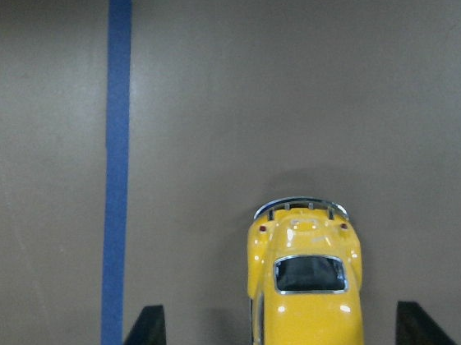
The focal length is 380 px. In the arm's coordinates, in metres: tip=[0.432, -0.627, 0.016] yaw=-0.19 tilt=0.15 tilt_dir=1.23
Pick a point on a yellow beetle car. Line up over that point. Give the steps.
Yellow beetle car: at (303, 243)
Going straight down, the gripper lands at: (278, 313)
Gap right in the image ~ 0.009 m
Gap up in the image ~ 0.030 m
Image right, in the arm's axes = (cos(yaw), sin(yaw)) = (cos(-0.19), sin(-0.19)) = (0.982, -0.189)
Image up, in the arm's axes = (-sin(yaw), cos(yaw)) = (0.189, 0.982)
Move = gap right * image right + gap up * image up = 0.009 * (0.982, -0.189) + 0.030 * (0.189, 0.982) = (0.015, 0.028) m
Goal = tip + move = (0.432, -0.627) + (0.015, 0.028) = (0.447, -0.599) m
Length of the move = sqrt(0.015**2 + 0.028**2) = 0.032 m
Already lined up (within 0.02 m)? 0.032 >= 0.02, so no
